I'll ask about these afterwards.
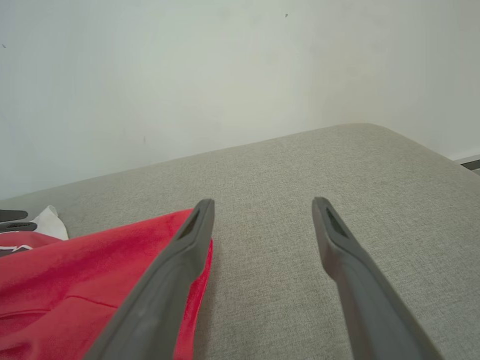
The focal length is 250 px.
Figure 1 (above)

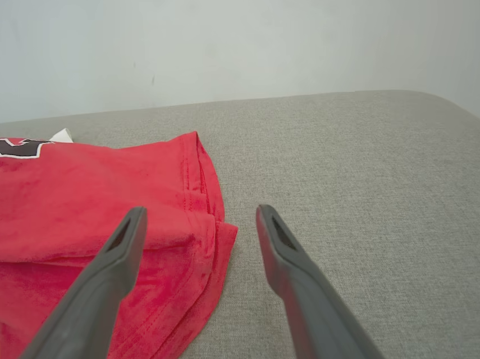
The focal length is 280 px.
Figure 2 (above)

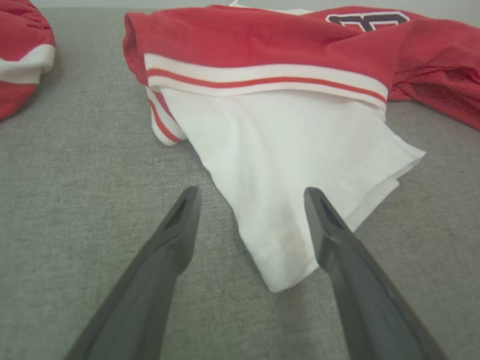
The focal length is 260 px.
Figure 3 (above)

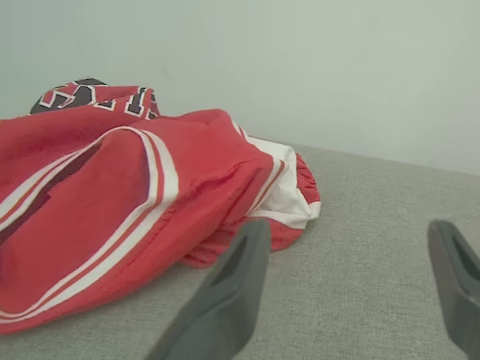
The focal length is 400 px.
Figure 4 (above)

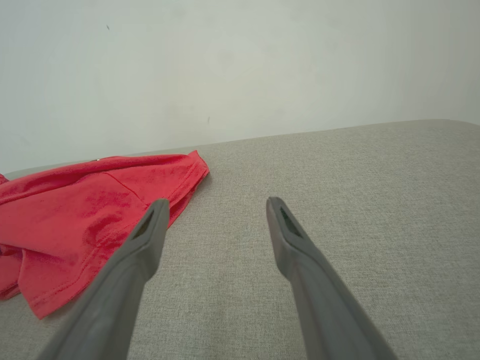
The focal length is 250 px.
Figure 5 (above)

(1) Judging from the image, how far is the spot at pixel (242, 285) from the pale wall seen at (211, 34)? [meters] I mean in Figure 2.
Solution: around 0.527 m
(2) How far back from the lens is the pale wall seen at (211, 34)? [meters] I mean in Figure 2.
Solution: around 0.561 m
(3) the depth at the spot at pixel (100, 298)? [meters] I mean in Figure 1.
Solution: around 0.184 m
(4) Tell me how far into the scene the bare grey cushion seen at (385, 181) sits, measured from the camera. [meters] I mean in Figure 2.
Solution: around 0.248 m
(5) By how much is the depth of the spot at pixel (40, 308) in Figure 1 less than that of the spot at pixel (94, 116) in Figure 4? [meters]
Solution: 0.127 m
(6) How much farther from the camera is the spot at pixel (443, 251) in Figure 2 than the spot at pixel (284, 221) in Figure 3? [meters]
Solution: 0.073 m
